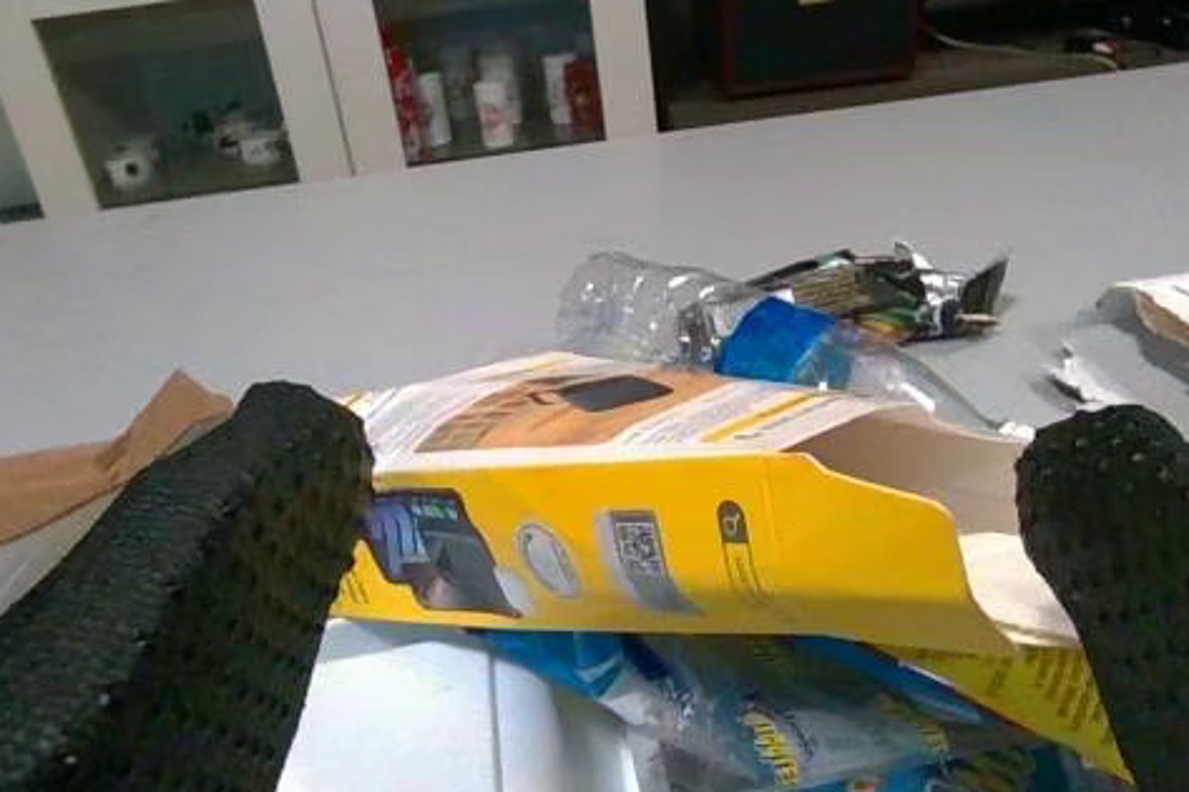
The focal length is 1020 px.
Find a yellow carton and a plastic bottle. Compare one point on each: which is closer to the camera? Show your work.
Yellow carton: at (559, 489), depth ~ 15.4 cm
Plastic bottle: at (629, 310), depth ~ 31.1 cm
Depths: 15.4 < 31.1
Closer to the camera: yellow carton
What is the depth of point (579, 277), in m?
0.321
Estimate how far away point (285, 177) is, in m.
1.225
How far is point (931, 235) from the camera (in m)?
0.471
